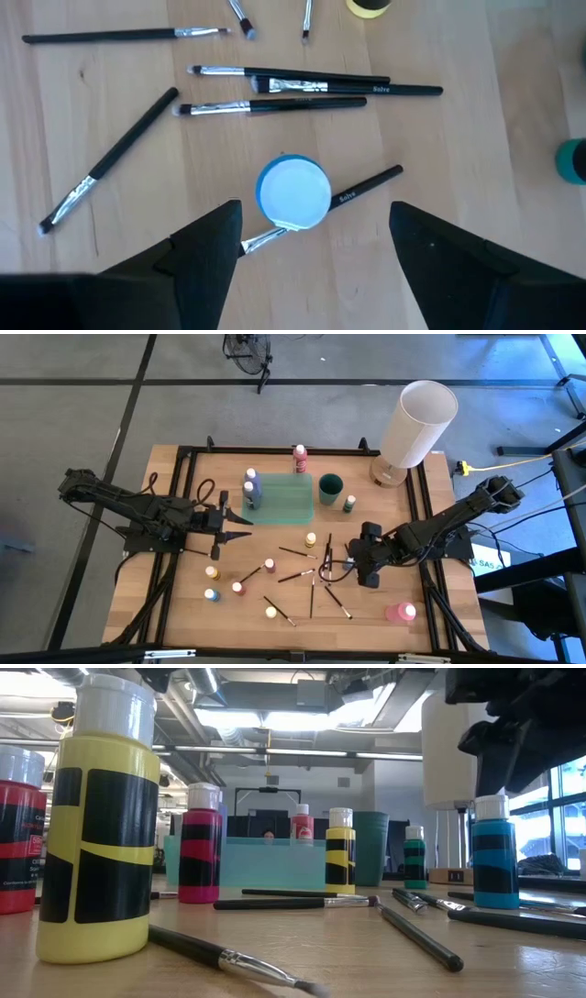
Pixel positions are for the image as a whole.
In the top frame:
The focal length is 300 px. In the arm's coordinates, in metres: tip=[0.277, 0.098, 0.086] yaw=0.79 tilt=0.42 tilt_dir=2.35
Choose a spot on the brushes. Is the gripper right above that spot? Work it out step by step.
Brushes: at (316, 84)
Spot straight below the gripper: (320, 213)
Offset right in the image ≈ 0.007 m
Offset up in the image ≈ 0.080 m
Image right, in the arm's axes = (cos(yaw), sin(yaw)) = (cos(0.79), sin(0.79)) = (0.704, 0.710)
Image up, in the arm's axes = (-sin(yaw), cos(yaw)) = (-0.710, 0.704)
Move = offset right × image right + offset up × image up = 0.007 × (0.704, 0.710) + 0.080 × (-0.710, 0.704) = (-0.052, 0.061) m
Goal = tip + move = (0.277, 0.098) + (-0.052, 0.061) = (0.225, 0.159) m
Length of the move = √((-0.052)² + 0.061²) = 0.080 m
Lined up (within 0.02 m)? 0.080 ≥ 0.02, so no
